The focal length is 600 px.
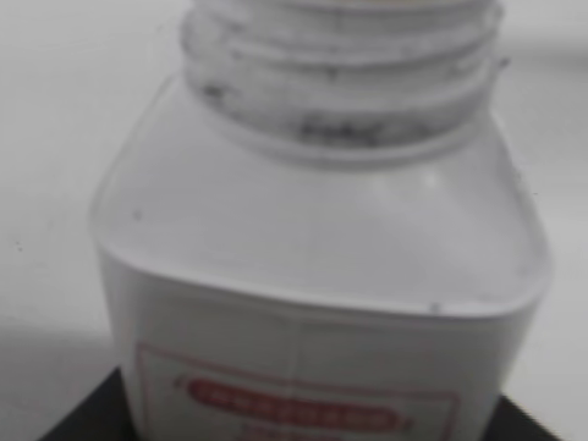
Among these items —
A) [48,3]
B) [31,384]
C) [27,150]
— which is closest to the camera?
[31,384]

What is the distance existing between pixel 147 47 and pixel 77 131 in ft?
0.244

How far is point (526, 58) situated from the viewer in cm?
30.4

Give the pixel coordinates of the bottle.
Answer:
[327, 247]

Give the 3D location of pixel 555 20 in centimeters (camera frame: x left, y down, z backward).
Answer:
(-14.7, -11.3, -34.3)

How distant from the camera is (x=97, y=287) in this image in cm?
17.1

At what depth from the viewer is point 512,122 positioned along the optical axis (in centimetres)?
25.7

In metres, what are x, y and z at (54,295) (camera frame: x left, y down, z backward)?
(0.067, 0.021, -0.167)

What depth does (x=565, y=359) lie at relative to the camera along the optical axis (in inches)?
6.49

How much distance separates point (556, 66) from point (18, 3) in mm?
274

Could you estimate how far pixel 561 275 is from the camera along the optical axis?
0.189 m

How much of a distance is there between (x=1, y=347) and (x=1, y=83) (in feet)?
0.453

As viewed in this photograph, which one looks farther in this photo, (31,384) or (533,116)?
(533,116)

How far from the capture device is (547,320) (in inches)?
6.86

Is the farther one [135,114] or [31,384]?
[135,114]

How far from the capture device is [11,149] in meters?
0.215

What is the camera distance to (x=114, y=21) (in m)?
0.299

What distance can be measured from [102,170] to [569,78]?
0.220 meters
